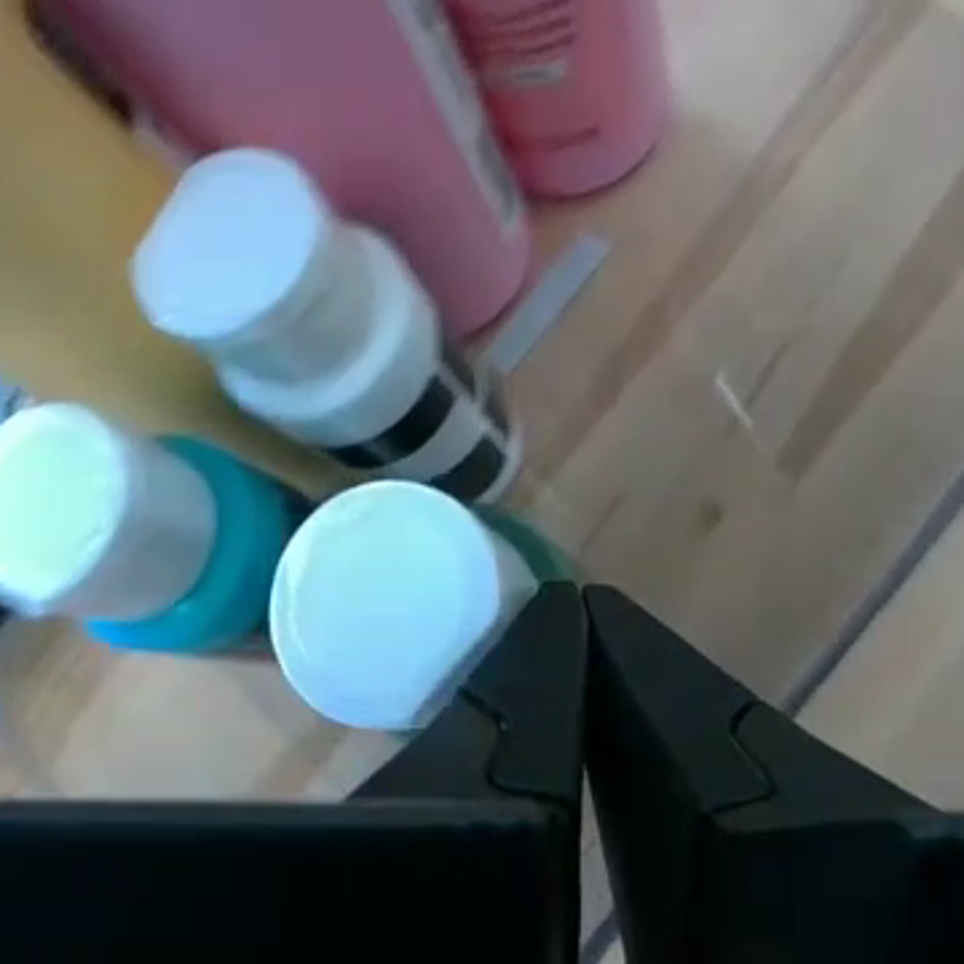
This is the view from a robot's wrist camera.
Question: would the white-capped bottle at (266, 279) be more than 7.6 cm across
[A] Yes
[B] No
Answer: B

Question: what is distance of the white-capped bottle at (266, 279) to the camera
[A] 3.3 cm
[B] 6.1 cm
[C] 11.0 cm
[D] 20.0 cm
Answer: C

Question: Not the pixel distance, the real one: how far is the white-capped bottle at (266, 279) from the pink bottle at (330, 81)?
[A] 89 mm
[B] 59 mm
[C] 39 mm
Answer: C

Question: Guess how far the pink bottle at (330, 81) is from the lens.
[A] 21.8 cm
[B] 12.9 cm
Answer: B

